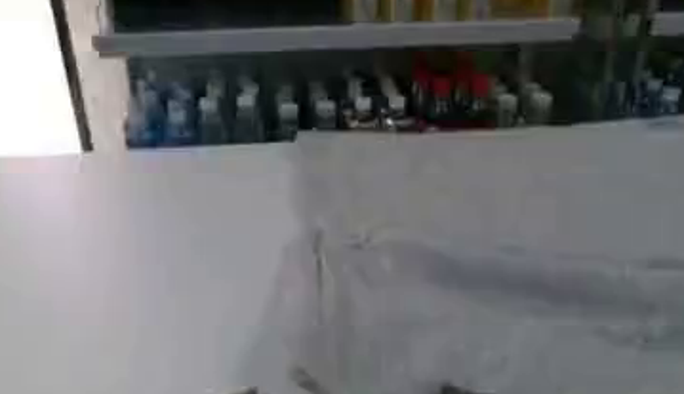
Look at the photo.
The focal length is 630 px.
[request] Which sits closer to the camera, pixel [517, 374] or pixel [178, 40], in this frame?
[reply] pixel [517, 374]
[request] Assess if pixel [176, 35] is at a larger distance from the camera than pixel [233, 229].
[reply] Yes.
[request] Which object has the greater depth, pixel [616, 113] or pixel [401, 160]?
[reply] pixel [616, 113]
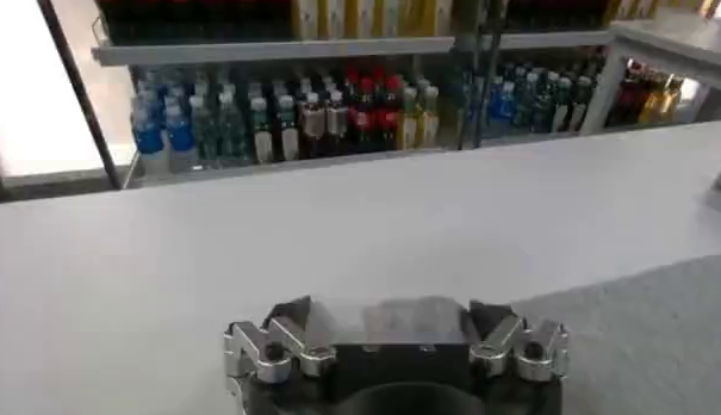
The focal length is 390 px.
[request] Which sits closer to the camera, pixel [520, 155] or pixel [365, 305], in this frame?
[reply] pixel [365, 305]
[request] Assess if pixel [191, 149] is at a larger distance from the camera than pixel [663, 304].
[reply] Yes.
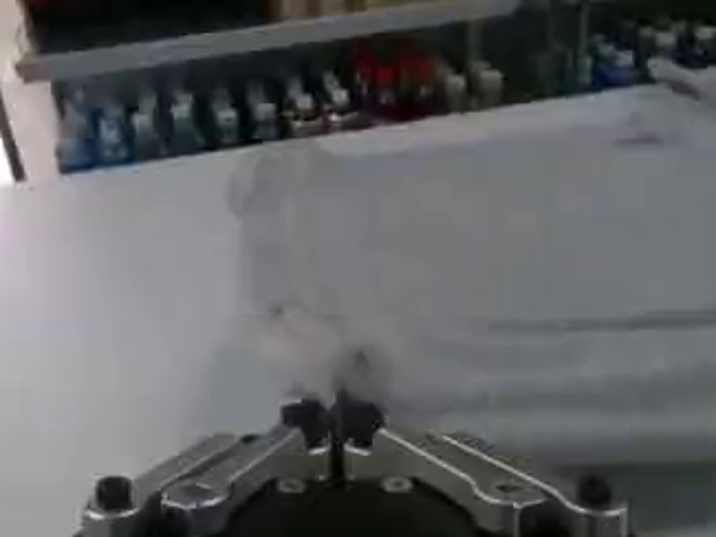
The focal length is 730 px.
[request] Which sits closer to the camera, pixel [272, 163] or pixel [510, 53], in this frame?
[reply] pixel [272, 163]
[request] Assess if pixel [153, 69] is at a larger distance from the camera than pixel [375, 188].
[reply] Yes.
